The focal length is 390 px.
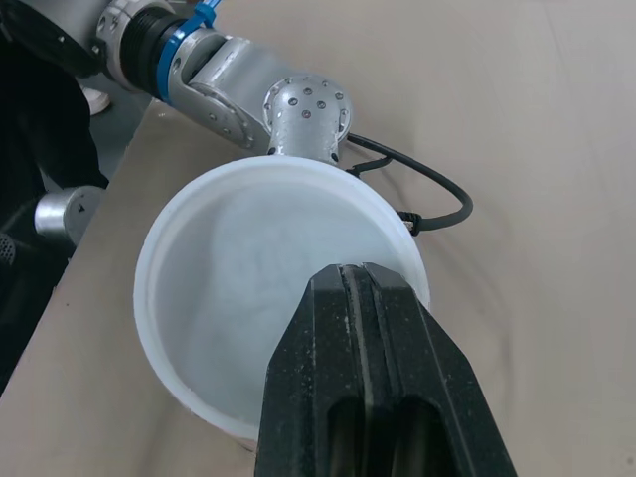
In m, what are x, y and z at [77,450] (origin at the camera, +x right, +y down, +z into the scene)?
(-0.120, 0.105, 0.191)

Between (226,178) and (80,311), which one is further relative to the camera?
(80,311)

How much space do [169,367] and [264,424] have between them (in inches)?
1.74

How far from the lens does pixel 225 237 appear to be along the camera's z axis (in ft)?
0.362

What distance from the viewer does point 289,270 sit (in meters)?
0.112

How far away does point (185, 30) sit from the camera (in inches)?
9.17

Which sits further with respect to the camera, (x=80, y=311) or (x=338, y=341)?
(x=80, y=311)

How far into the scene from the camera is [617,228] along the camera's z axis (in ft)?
0.948

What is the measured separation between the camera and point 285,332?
0.067 m

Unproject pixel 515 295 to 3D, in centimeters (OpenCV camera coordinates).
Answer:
(12.9, 3.7, 25.4)

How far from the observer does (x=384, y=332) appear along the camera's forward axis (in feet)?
0.211

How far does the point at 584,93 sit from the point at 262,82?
1.040 feet

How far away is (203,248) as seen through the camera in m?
0.108

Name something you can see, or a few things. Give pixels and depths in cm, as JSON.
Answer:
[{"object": "white lid", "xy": [229, 299], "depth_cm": 11.0}]

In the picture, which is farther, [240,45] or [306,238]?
[240,45]

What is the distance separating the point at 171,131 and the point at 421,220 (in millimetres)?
199

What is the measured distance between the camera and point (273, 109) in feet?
0.763

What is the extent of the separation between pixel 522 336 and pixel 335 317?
21.8 centimetres
